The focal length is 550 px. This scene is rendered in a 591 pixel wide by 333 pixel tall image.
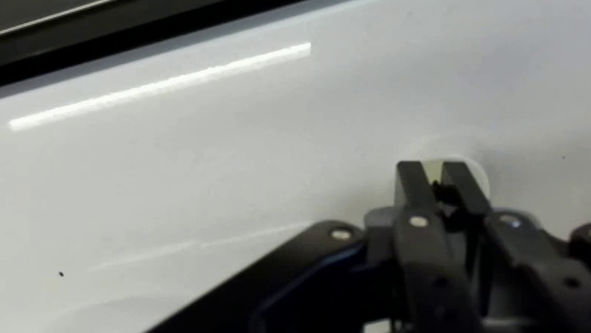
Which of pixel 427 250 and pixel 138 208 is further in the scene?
pixel 138 208

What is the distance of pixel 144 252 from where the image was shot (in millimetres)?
253

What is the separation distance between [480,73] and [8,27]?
0.23m

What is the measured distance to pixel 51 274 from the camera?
0.27 meters

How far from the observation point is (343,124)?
215 millimetres

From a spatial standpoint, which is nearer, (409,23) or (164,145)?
(409,23)

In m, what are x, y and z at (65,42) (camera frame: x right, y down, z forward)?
(-0.113, -0.061, 0.274)

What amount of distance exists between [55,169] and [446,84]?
0.17m

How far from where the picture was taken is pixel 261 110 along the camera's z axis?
0.713 ft

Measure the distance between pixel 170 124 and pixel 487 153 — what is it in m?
0.13

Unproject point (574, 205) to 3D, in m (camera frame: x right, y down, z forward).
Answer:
(0.114, 0.016, 0.216)

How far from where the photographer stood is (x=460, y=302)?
9.1 centimetres

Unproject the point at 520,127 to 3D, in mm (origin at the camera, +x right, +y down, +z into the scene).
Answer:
(87, -15, 206)

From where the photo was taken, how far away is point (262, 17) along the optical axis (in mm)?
221

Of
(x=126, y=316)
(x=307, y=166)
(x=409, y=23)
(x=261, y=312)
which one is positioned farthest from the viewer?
(x=126, y=316)

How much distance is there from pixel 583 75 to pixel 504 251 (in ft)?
0.38

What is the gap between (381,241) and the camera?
128mm

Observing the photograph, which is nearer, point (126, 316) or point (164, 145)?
point (164, 145)

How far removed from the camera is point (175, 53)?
0.700ft

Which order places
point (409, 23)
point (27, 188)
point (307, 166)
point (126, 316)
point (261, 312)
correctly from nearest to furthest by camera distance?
point (261, 312), point (409, 23), point (307, 166), point (27, 188), point (126, 316)

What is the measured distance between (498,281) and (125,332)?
0.683ft

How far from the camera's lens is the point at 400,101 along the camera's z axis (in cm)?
20.8

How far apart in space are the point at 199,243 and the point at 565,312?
0.594 feet
